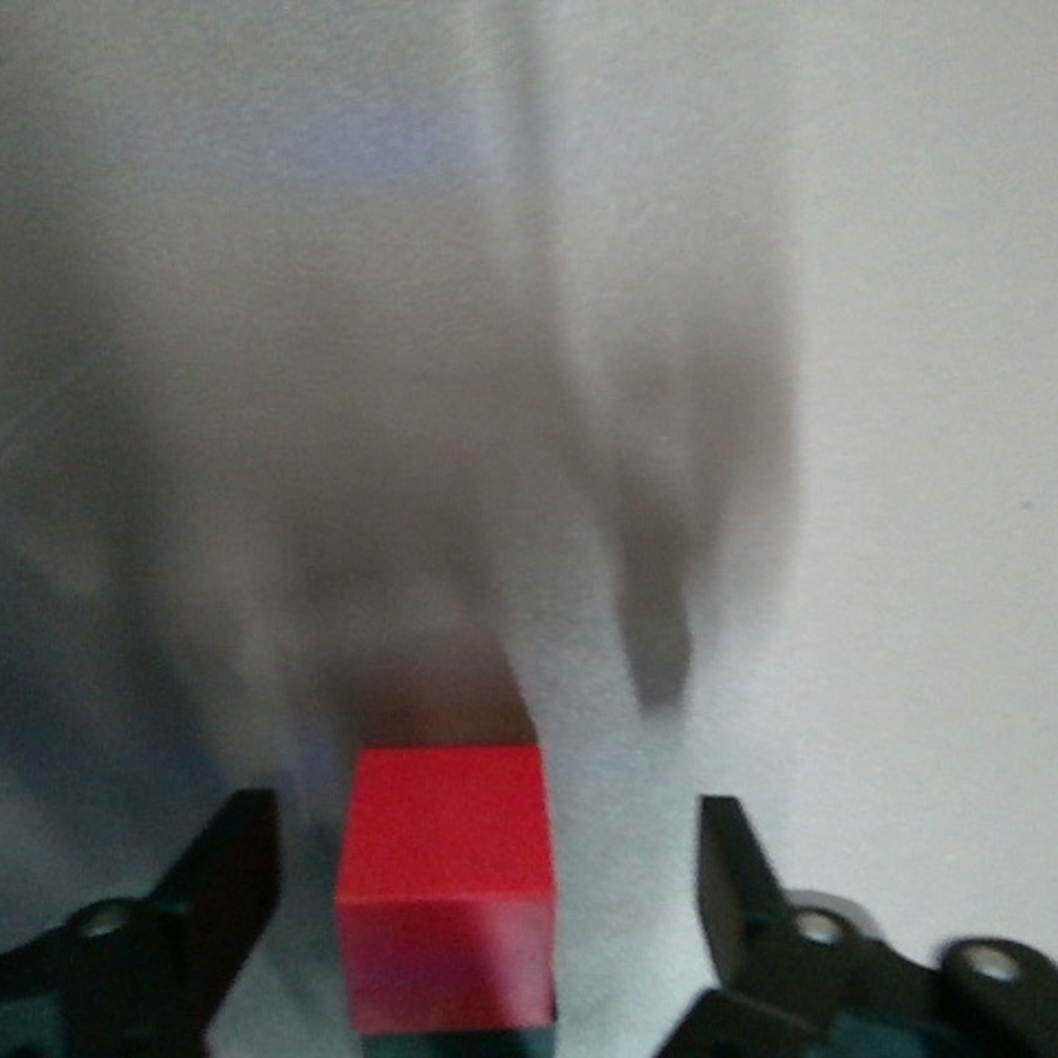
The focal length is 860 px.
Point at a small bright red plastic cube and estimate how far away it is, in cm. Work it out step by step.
Location: (444, 902)
Edges: (337, 892), (553, 887)
Apparent span = sqrt((553 - 337)^2 + (892 - 887)^2) = 216 px
Physical span ≈ 3.3 cm
Distance from the camera = focal length * physical span / apparent span = 860 * 3.3 / 216 = 13.1 cm
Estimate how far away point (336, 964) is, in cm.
18.7
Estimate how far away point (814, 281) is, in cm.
12.7
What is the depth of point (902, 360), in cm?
13.4
